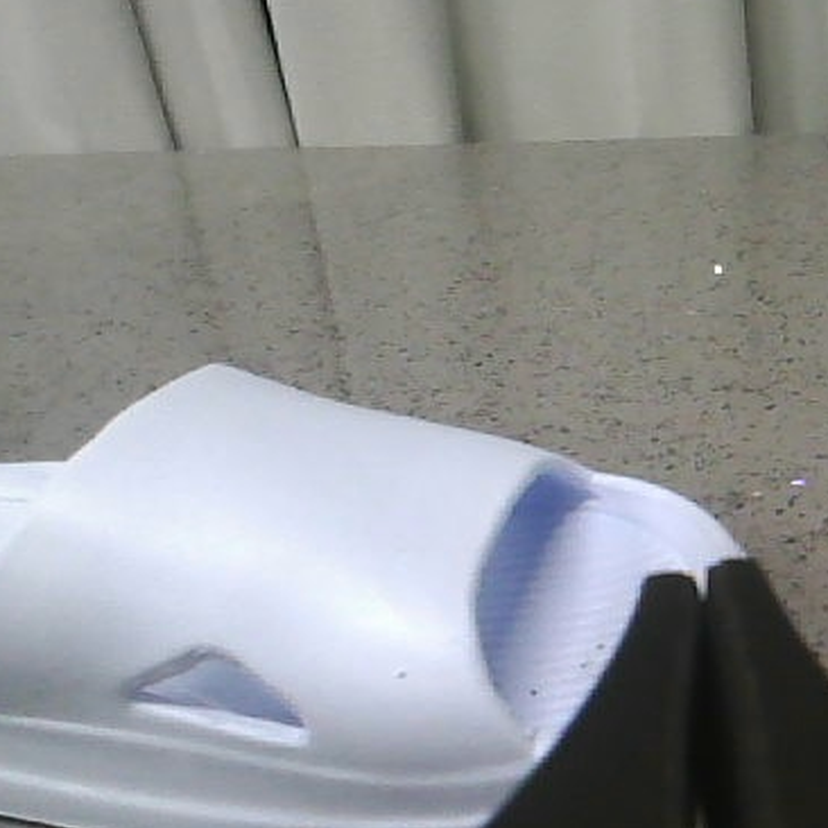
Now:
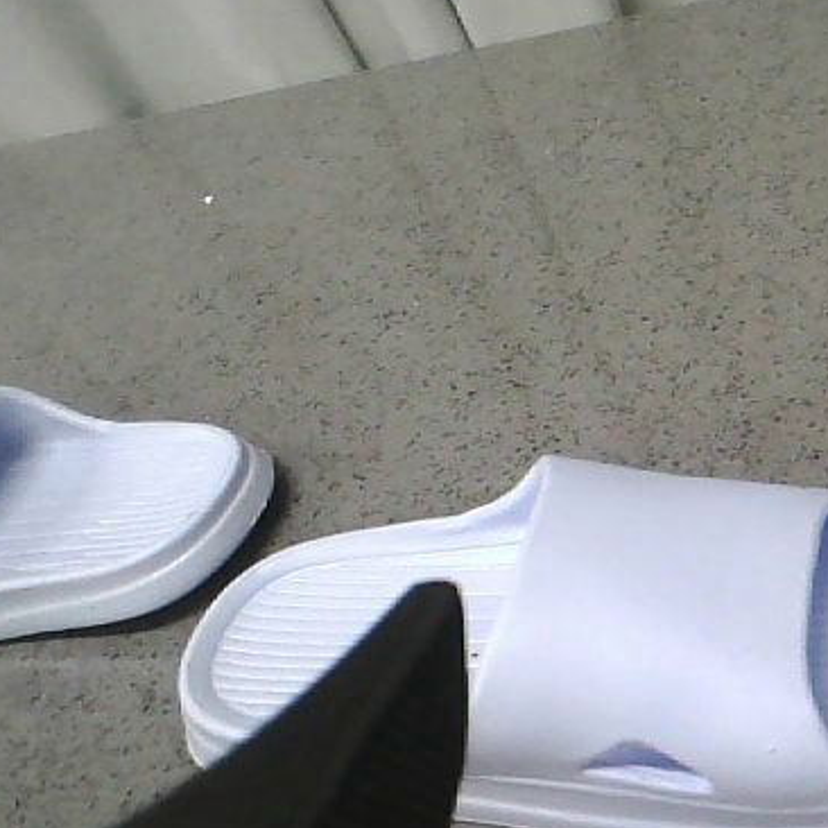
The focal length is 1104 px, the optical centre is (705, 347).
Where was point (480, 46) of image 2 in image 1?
[307, 145]
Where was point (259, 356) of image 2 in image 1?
out of view
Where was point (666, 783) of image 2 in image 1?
[246, 731]
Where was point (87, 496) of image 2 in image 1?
out of view
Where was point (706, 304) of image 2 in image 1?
[477, 344]
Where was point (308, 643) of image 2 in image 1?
out of view
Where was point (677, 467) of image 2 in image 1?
hidden
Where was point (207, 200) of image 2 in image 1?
out of view
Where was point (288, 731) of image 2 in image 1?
on the gripper
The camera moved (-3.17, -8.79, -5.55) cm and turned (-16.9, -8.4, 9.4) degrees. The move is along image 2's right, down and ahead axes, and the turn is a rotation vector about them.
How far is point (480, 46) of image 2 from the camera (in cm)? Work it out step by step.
In image 1: (307, 145)
Lens distortion: small
With the camera's turn undone = (307, 145) rotated by (16.9, 8.4, -9.4) degrees = (398, -141)
Parallax in y = -141 - 46 = -187 px
Pixels from centre = -141 - 347 = -488 px
Depth = (focal length * move down - pixels from centre * move ahead) / parallax = (1104 * (-8.79) - (-488) * (-5.55)) / (-187) = (-9704.16 - 2708.4) / (-187) = -12412.56 / (-187) = 66.4 cm
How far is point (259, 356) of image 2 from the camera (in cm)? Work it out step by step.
In image 1: out of view, so can't triangulate
Depth ~ 48.7 cm
